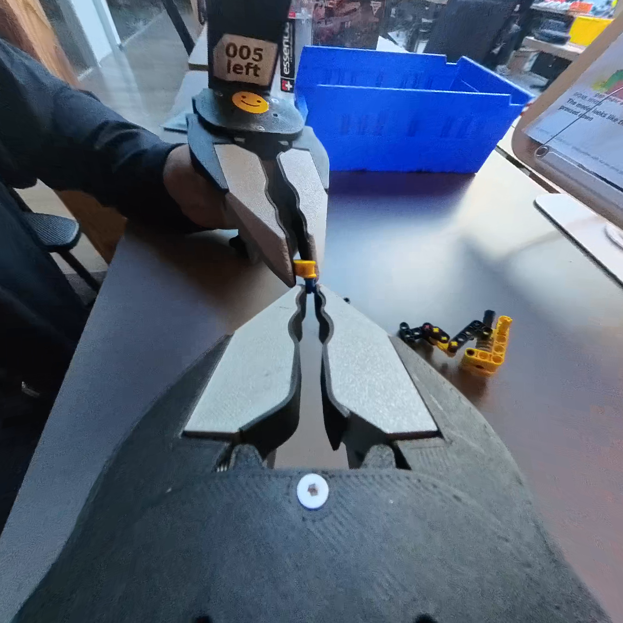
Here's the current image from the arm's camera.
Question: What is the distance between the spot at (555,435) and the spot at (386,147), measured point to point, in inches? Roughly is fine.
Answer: 15in

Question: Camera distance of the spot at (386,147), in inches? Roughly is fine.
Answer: 15in

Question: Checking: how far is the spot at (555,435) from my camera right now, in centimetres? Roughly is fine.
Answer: 18cm

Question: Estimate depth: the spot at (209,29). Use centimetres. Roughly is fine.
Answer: 16cm

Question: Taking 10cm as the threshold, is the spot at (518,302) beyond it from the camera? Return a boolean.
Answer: true

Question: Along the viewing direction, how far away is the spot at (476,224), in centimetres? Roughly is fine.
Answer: 33cm

